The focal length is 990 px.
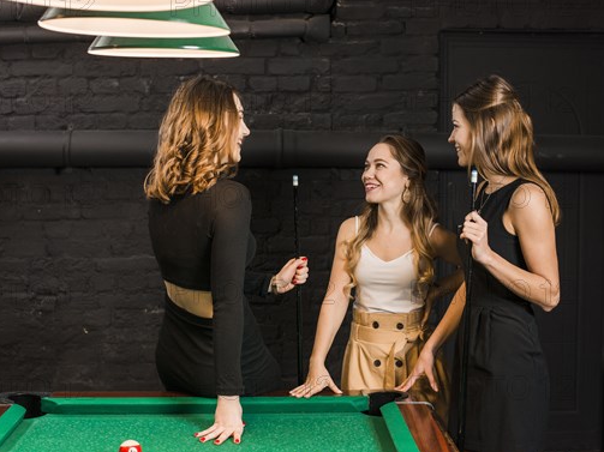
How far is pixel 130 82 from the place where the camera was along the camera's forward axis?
493 centimetres

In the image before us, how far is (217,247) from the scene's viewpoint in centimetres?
289

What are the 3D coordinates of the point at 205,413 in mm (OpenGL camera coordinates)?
(-288, -561, -2963)

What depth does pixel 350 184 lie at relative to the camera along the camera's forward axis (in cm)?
497

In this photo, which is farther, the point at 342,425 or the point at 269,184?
the point at 269,184

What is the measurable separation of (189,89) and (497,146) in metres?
1.08

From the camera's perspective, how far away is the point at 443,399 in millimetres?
3803

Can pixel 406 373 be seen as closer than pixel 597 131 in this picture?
Yes

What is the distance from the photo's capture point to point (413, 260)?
12.3ft

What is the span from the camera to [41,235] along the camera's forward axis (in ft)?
16.3

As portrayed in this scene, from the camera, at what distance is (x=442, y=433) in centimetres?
271

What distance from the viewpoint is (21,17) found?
481 cm

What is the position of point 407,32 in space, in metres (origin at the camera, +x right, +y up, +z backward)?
(0.53, 0.96, -4.94)

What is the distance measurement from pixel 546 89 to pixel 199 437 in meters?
3.08

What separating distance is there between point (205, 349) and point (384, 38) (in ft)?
7.59

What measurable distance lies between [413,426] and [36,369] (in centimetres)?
281

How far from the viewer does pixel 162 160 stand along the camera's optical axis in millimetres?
3075

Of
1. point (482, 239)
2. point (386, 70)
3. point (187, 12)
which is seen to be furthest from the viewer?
point (386, 70)

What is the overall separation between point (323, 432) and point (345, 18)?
269 centimetres

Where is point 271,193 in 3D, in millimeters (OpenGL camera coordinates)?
(-150, 162, -4948)

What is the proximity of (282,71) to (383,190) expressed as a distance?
136 cm

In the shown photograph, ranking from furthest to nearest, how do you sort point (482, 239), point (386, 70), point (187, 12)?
1. point (386, 70)
2. point (482, 239)
3. point (187, 12)
